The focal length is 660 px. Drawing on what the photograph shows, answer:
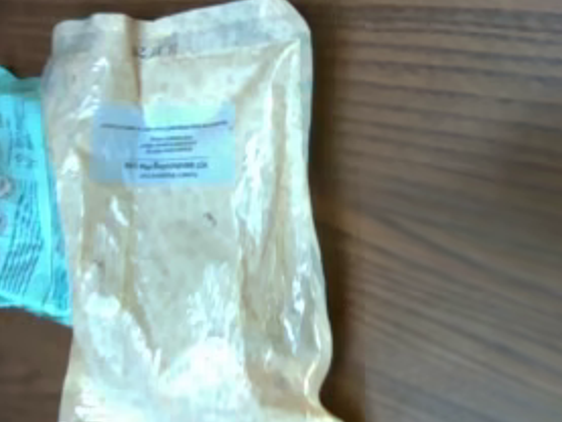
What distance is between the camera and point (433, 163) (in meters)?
0.258

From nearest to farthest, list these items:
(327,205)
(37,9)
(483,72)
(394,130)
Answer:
(483,72)
(394,130)
(327,205)
(37,9)

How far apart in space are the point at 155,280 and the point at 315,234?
0.076 meters

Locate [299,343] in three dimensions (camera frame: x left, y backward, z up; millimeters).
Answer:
(-8, -275, -56)

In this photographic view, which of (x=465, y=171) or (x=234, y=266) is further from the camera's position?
(x=234, y=266)

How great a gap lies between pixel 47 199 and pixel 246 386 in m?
0.140

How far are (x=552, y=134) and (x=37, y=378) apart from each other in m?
0.333

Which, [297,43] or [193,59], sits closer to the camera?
[297,43]

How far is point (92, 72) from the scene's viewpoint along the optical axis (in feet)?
0.968

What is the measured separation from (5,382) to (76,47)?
0.237 metres

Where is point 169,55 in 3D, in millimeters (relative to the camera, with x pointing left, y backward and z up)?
(45, -286, 64)

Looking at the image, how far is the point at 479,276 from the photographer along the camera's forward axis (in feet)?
0.845

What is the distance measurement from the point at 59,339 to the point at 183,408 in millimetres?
124

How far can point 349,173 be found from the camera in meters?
0.278

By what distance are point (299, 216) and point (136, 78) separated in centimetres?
9.4

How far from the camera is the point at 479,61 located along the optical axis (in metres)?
0.241

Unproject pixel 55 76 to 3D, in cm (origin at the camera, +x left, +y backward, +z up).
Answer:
(9.6, -30.5, 5.8)

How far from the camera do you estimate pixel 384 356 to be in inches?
11.32

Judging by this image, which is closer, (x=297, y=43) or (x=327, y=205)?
(x=297, y=43)

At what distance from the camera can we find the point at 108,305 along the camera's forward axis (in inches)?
11.70

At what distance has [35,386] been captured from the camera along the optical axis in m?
0.417

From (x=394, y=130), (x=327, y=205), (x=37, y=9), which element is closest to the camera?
(x=394, y=130)

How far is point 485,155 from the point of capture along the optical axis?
0.247 metres
